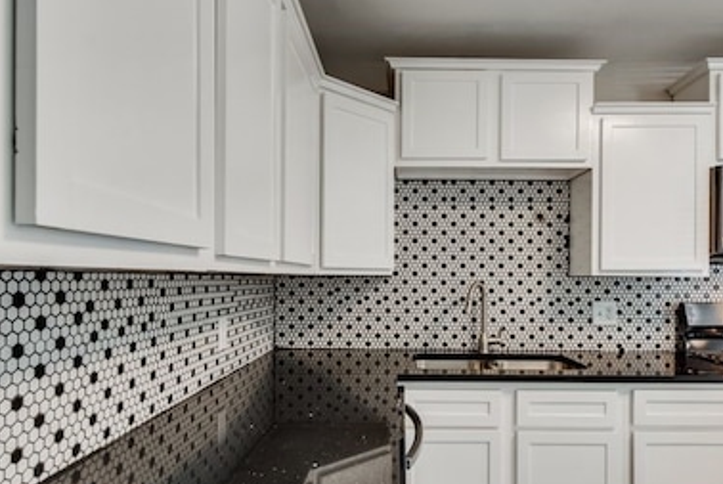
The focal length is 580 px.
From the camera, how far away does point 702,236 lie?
2477 mm

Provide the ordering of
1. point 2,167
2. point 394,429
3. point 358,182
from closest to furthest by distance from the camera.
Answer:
point 2,167 → point 394,429 → point 358,182

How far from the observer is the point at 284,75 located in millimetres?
1703

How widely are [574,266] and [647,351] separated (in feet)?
1.85

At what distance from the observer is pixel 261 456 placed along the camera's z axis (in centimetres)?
125

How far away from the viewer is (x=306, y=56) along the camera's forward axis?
6.92 feet

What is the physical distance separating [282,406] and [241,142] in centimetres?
89

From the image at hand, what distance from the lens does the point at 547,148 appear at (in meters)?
2.55

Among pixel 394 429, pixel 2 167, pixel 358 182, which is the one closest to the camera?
pixel 2 167

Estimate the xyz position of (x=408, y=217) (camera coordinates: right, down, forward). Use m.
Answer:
(0.24, -0.12, 2.92)

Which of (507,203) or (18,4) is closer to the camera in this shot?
(18,4)

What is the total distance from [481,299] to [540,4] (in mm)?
1343

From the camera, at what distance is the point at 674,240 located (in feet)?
8.15

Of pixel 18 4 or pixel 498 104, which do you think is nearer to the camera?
pixel 18 4

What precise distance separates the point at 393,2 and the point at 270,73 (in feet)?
3.65

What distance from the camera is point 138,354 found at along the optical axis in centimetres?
144

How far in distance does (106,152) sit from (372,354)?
2.17 metres

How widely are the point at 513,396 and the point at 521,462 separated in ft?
0.84

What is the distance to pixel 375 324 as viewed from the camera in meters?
2.90

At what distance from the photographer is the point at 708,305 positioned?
106 inches

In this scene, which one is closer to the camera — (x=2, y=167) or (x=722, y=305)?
(x=2, y=167)

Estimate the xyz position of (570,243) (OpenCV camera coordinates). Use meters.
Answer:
(1.05, 0.01, 2.81)

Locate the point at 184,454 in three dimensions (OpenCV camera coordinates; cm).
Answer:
(-38, 46, 124)
